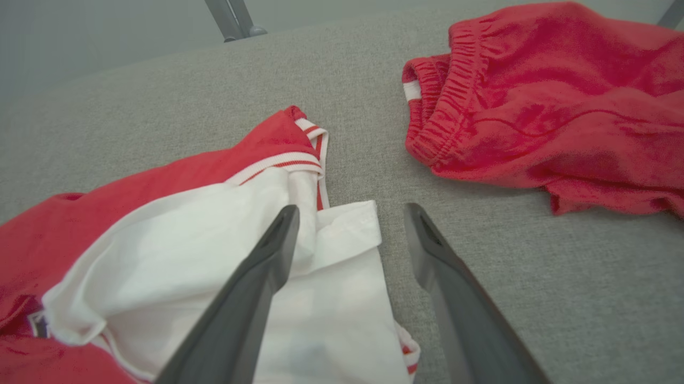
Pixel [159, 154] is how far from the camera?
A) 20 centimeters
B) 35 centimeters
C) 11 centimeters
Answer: A
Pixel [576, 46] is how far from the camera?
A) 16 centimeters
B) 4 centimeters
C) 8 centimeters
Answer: A
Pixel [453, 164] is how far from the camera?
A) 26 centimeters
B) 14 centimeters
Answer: B
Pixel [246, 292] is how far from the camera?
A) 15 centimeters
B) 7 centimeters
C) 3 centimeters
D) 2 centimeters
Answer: B
